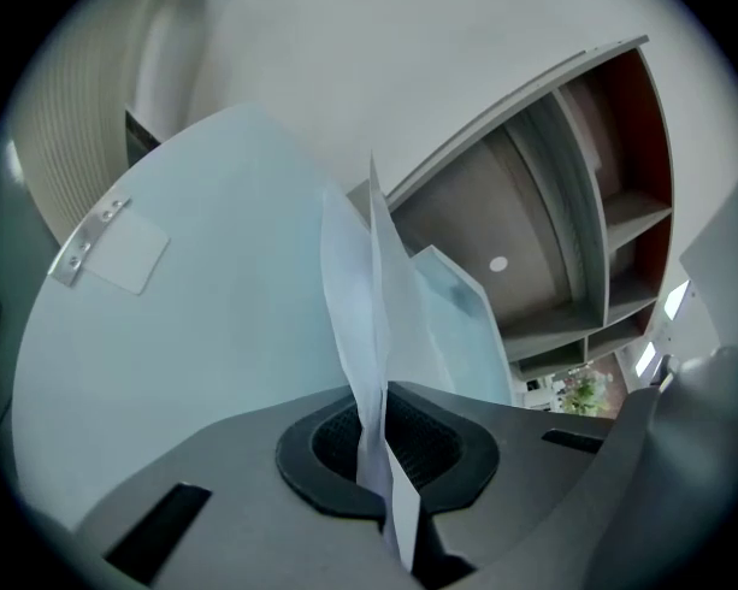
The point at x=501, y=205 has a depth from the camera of 0.317 meters.
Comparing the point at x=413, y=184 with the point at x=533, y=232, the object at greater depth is the point at x=533, y=232.
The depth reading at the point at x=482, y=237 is 0.386 meters.
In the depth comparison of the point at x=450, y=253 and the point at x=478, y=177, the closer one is the point at x=478, y=177.
